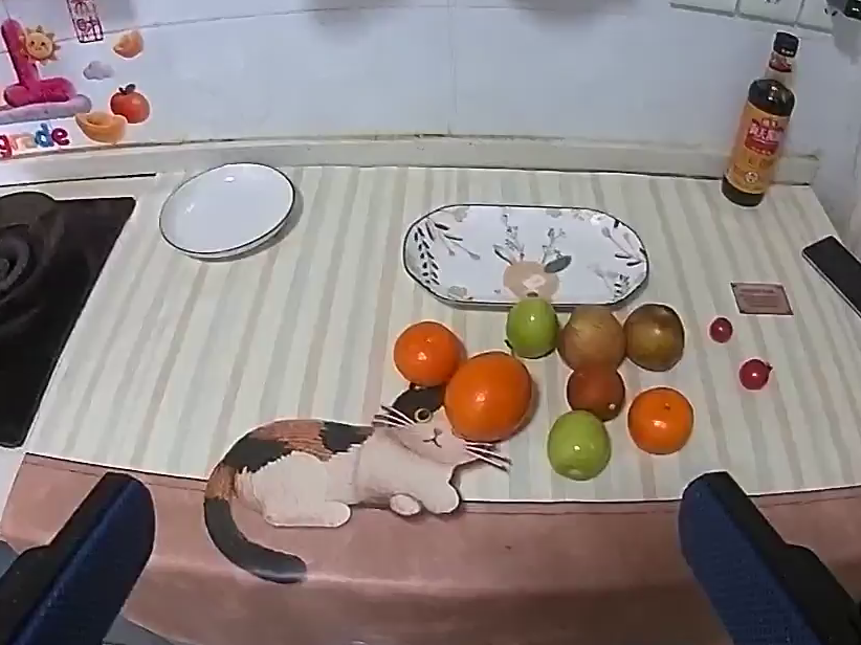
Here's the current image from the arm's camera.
> one word, left or right: which side of the white round plate at pixel <225, 213> is the oval white deer-patterned ceramic plate at pixel <469, 254> on in the picture?
Right.
> Given that the green fruit at pixel <579, 448> won't move, must the white round plate at pixel <225, 213> go left or right to reach it?
Right.
> Fingers open to 40 cm. Is the white round plate at pixel <225, 213> too wide for them?
No.
> To bring the white round plate at pixel <225, 213> over to the green fruit at pixel <579, 448>, does the robot need to move it down or up in the image?
Down.
> Looking at the green fruit at pixel <579, 448>, would the white round plate at pixel <225, 213> have to come closer to the camera or go farther from it to end up there?
Closer.
> If the green fruit at pixel <579, 448> were slid to the oval white deer-patterned ceramic plate at pixel <469, 254>, which way would it move in the image, down or up?
Up.
